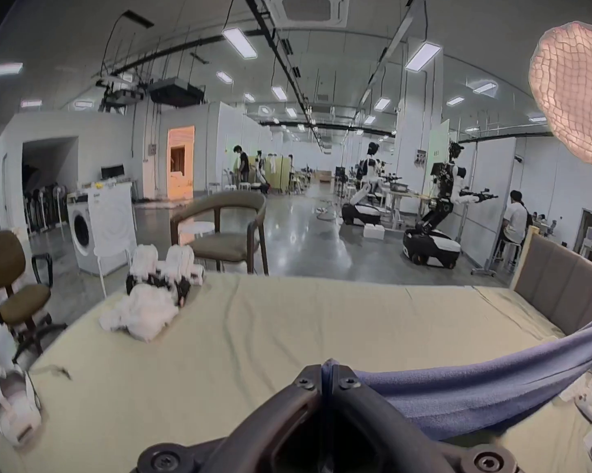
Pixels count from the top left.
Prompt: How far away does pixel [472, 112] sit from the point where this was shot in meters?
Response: Around 5.43 m.

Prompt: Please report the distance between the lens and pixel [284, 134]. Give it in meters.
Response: Pixel [284, 134] sits about 7.11 m away.

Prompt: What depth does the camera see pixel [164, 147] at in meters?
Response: It's roughly 6.36 m from the lens.

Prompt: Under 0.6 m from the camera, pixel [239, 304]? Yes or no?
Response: No.

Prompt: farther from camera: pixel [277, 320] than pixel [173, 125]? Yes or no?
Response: No.

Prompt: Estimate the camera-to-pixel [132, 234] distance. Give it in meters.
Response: Depth: 2.16 m.

